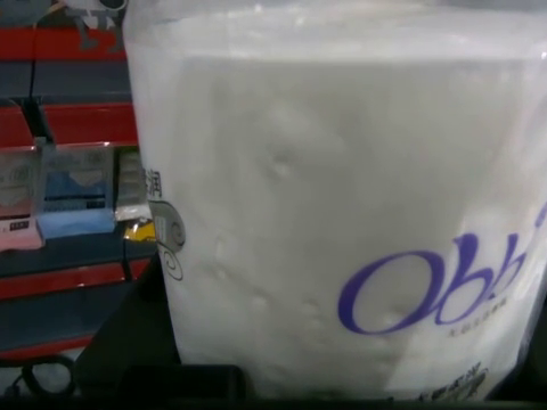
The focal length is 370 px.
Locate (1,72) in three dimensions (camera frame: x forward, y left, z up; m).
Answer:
(0.327, 0.226, 0.111)

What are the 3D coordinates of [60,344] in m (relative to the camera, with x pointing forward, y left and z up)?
(0.988, 0.540, -0.356)

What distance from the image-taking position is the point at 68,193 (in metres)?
0.686

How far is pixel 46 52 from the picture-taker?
0.332 m

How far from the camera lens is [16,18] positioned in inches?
11.90

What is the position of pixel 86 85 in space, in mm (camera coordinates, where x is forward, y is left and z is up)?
(333, 161, 103)

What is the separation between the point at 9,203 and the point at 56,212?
79 mm

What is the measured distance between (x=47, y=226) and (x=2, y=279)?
0.109 meters

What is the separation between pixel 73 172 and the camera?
27.82 inches

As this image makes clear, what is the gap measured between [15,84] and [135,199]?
38.9 centimetres

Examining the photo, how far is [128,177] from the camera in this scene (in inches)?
28.63

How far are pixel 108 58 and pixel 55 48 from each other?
0.041m

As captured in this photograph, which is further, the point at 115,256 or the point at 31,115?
the point at 115,256

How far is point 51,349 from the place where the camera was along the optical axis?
0.992 m

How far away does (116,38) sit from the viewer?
33.1 centimetres

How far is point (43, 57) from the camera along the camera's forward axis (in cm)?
33.5

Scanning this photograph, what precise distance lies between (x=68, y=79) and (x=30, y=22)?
4.7 centimetres

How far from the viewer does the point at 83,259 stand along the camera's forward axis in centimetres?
68.4

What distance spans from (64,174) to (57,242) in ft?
0.398
